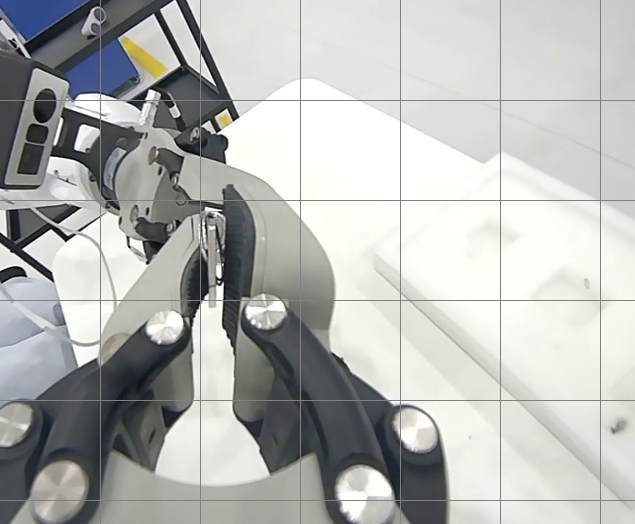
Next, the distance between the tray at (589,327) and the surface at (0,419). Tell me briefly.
roughly 46.8 cm
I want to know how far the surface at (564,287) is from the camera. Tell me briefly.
Around 44.2 cm.
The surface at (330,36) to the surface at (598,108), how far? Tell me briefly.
They're about 114.4 cm apart.
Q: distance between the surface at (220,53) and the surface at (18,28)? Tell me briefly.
Roughly 101.0 cm.
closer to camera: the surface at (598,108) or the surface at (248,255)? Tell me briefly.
the surface at (248,255)
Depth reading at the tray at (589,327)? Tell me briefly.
It's about 42.0 cm away.
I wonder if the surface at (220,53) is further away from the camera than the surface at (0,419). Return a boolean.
true
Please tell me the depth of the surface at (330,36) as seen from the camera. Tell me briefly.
Depth: 187.7 cm.
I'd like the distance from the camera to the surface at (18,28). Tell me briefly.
It's 148.1 cm away.
